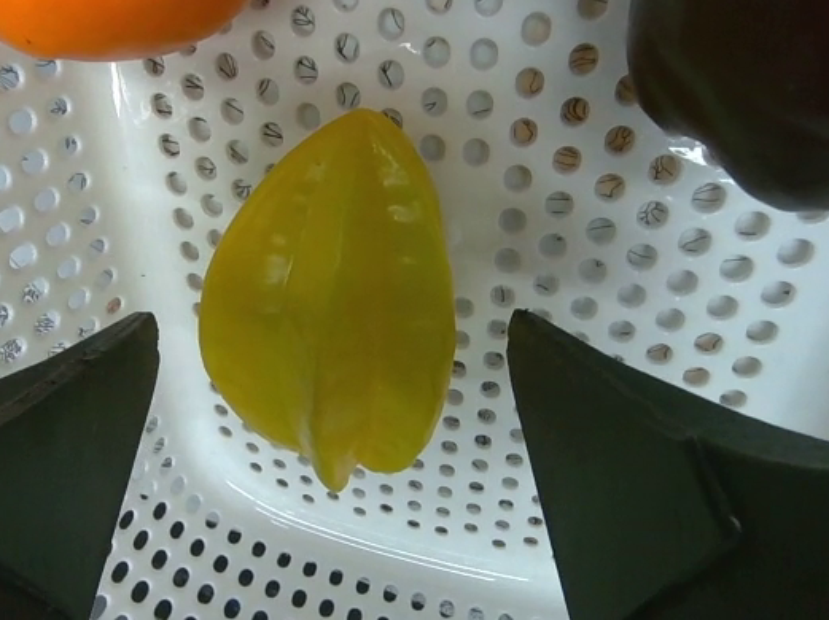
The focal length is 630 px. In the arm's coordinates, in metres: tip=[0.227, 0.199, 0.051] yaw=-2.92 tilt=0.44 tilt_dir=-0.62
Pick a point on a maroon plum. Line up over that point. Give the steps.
Maroon plum: at (743, 16)
Spot straight below the gripper: (332, 325)
Error right in the picture ≈ 0.060 m
Error up in the picture ≈ 0.078 m
Picture right, in the arm's axes = (cos(yaw), sin(yaw)) = (cos(-2.92), sin(-2.92)) = (-0.976, -0.220)
Picture up, in the arm's axes = (-sin(yaw), cos(yaw)) = (0.220, -0.976)
Move = error right · picture right + error up · picture up = 0.060 · (-0.976, -0.220) + 0.078 · (0.220, -0.976) = (-0.041, -0.089) m
Target = tip + move = (0.227, 0.199) + (-0.041, -0.089) = (0.186, 0.110) m
Length of the move = √((-0.041)² + (-0.089)²) = 0.098 m
Lined up to begin with (within 0.02 m)? 0.098 ≥ 0.02, so no
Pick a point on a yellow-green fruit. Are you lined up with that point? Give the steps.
Yellow-green fruit: at (330, 294)
Spot straight below the gripper: (332, 325)
Error right in the picture ≈ 0.005 m
Error up in the picture ≈ 0.021 m
Picture right, in the arm's axes = (cos(yaw), sin(yaw)) = (cos(-2.92), sin(-2.92)) = (-0.976, -0.220)
Picture up, in the arm's axes = (-sin(yaw), cos(yaw)) = (0.220, -0.976)
Move = error right · picture right + error up · picture up = 0.005 · (-0.976, -0.220) + 0.021 · (0.220, -0.976) = (0.000, -0.022) m
Target = tip + move = (0.227, 0.199) + (0.000, -0.022) = (0.227, 0.177) m
Length of the move = √(0.000² + (-0.022)²) = 0.022 m
Lined up (within 0.02 m)? 0.022 ≥ 0.02, so no
